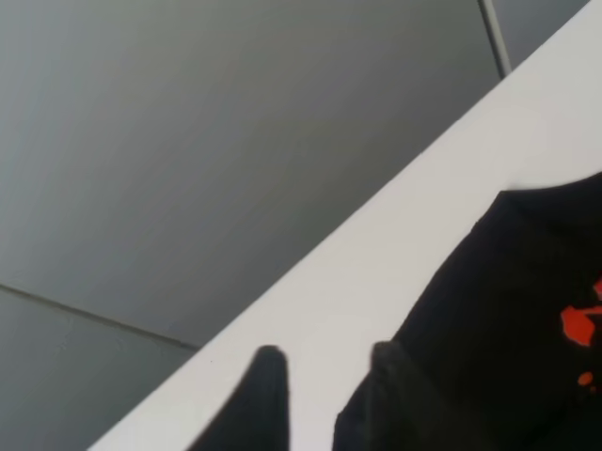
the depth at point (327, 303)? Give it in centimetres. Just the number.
30.8
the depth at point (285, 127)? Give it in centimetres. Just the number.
44.8
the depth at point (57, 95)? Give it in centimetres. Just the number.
33.5
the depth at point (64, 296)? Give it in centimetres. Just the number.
43.5
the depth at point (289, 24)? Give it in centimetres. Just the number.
39.2
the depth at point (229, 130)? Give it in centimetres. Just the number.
42.1
